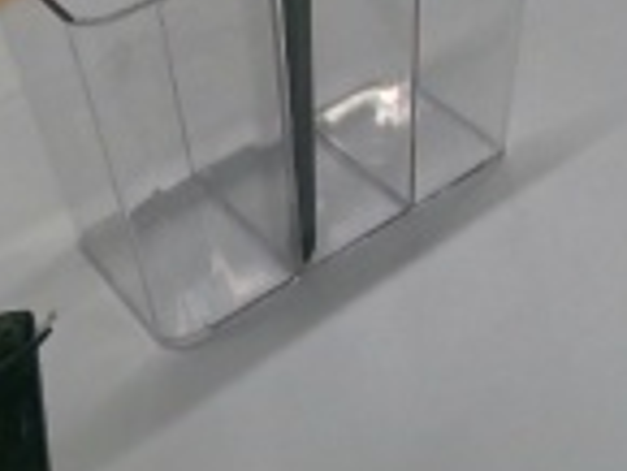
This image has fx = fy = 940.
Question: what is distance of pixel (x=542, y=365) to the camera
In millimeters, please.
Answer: Pixel (x=542, y=365) sits about 240 millimeters away.

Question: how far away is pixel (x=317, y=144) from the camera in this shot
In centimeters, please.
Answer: 23.7 centimeters.

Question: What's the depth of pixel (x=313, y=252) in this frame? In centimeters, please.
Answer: I'd estimate 26.2 centimeters.

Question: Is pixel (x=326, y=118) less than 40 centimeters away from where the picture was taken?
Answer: Yes.

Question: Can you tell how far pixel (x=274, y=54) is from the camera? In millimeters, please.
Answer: The depth is 210 millimeters.

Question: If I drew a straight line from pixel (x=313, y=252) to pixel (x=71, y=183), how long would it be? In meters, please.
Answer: My estimate is 0.068 meters.

